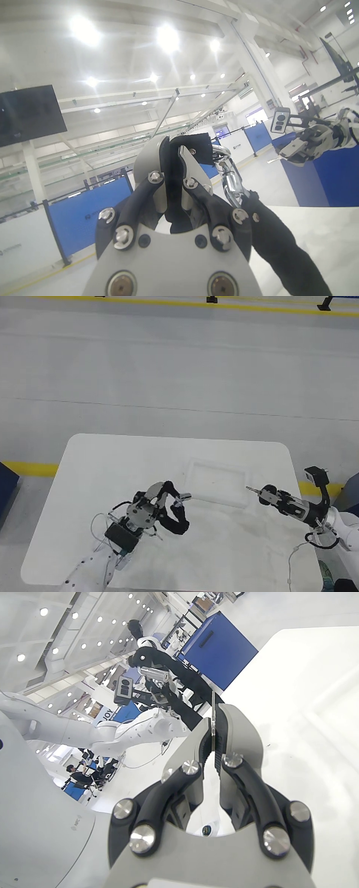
i need the depth for the lock at pixel (153, 674)
Report lengths in metres.
0.32 m.

i need the depth for pixel (252, 824)
Report lengths in metres.
0.07 m.

What's the distance between pixel (252, 824) and the lock at pixel (153, 674), in metres?
0.30 m.

Could you work out the distance between pixel (184, 785) and pixel (30, 633), in metres?
5.41 m.

Is pixel (112, 665) nearer the camera than pixel (184, 785), or is it the reverse?
Pixel (184, 785).

Depth to pixel (162, 675), please. Report lengths in metres.
0.32 m.

How far apart are pixel (15, 678) and pixel (116, 632) in real space, point to point, in metres?
3.14 m.

